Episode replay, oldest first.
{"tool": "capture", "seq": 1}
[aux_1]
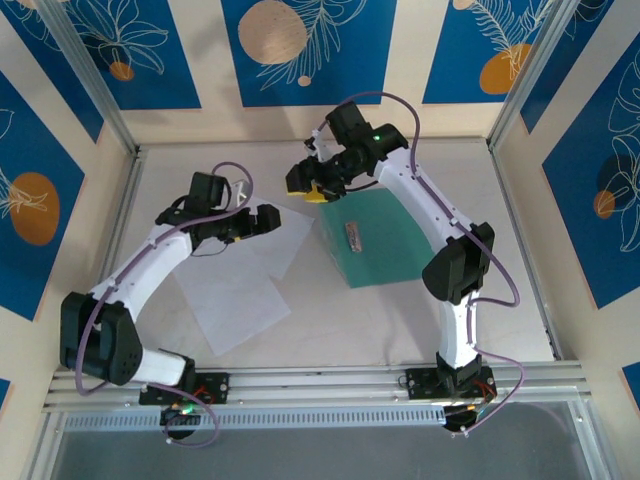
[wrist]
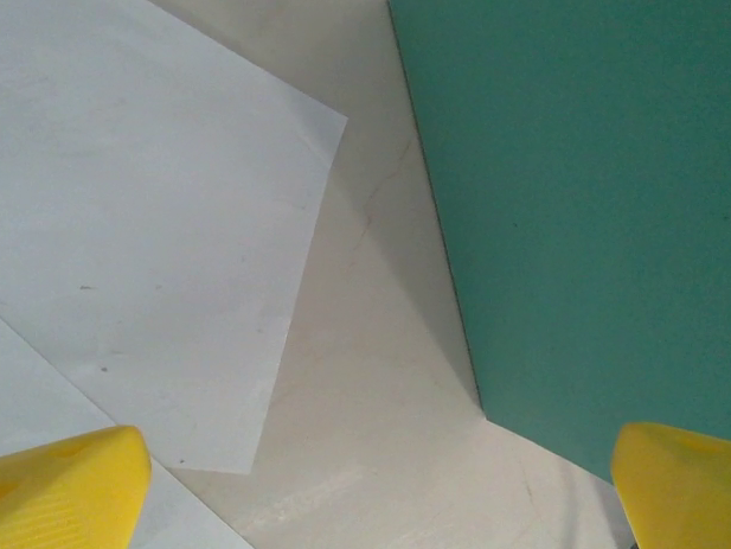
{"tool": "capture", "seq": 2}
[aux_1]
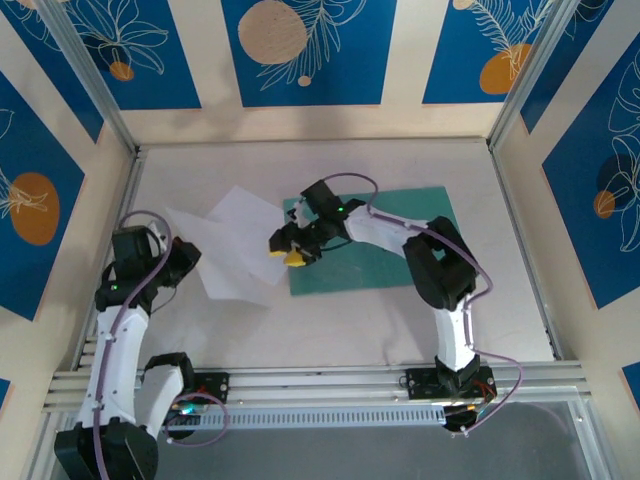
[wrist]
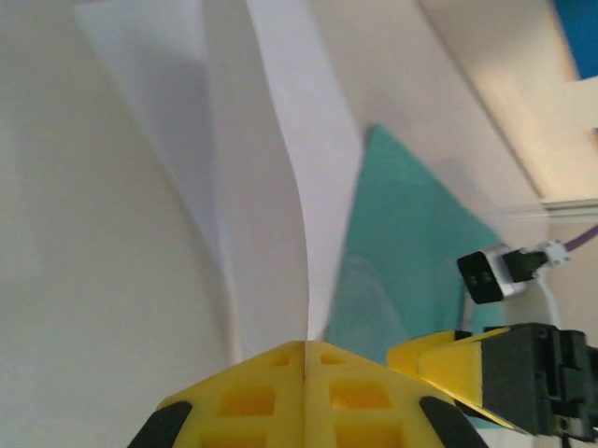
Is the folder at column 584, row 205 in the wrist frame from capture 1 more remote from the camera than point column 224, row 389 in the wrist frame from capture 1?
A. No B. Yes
A.
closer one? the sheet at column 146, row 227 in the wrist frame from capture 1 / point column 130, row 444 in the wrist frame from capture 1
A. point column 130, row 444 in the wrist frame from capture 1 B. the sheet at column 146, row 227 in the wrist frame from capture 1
A.
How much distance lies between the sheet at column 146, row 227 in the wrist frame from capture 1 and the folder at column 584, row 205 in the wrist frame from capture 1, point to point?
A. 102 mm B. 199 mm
B.
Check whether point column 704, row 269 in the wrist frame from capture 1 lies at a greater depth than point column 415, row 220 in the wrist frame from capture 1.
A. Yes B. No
B.
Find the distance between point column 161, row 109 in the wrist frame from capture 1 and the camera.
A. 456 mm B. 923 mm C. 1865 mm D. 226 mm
D.
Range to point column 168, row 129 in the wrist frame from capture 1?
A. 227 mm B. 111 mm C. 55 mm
A.
